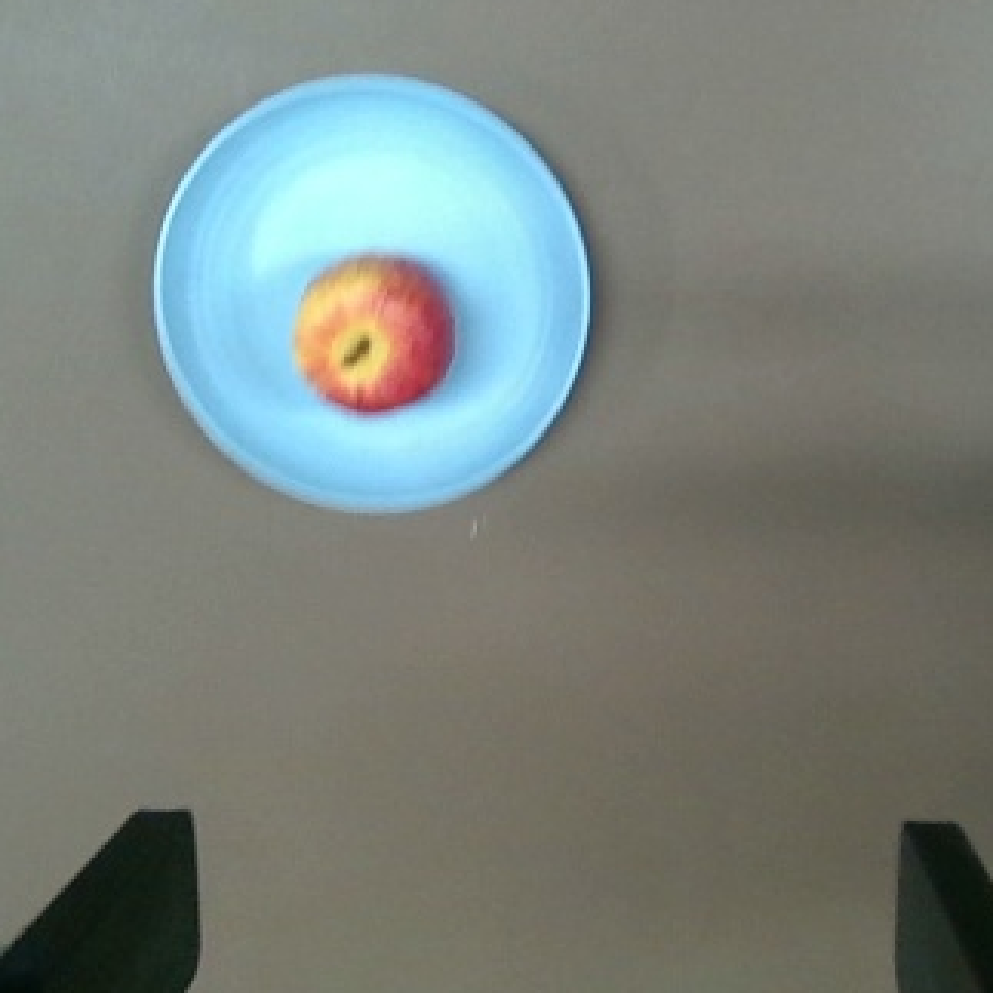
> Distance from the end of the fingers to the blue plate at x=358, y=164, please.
roughly 44.5cm
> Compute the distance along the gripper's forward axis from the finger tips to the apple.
roughly 36.0cm
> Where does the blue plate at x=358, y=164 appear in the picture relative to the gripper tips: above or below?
above
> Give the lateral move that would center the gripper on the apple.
left by 9.9cm
